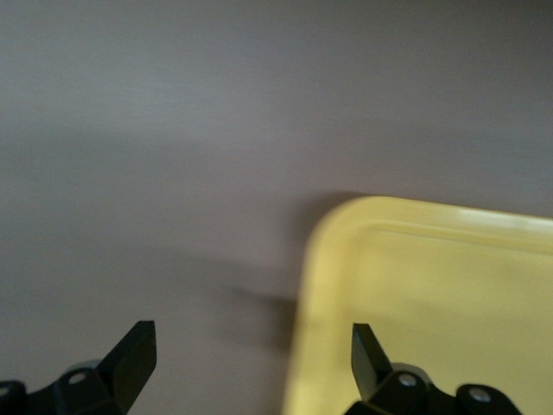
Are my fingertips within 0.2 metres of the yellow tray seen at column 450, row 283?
Yes.
